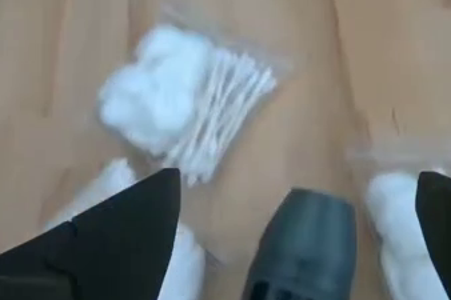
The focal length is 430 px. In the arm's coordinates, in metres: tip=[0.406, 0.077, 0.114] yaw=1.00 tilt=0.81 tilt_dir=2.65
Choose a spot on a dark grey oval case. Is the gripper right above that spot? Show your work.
Dark grey oval case: pixel (302, 268)
Spot straight below the gripper: (306, 240)
Offset right in the image: about -0.002 m
Offset up in the image: about -0.011 m
Image right, in the arm's axes = (cos(yaw), sin(yaw)) = (cos(1.00), sin(1.00)) = (0.540, 0.841)
Image up, in the arm's axes = (-sin(yaw), cos(yaw)) = (-0.841, 0.540)
Move = offset right * image right + offset up * image up = -0.002 * (0.540, 0.841) + (-0.011) * (-0.841, 0.540) = (0.008, -0.008) m
Goal = tip + move = (0.406, 0.077) + (0.008, -0.008) = (0.414, 0.069) m
Distance to move = sqrt(0.008^2 + (-0.008)^2) = 0.011 m
Lined up (within 0.02 m)? 0.011 < 0.02, so yes
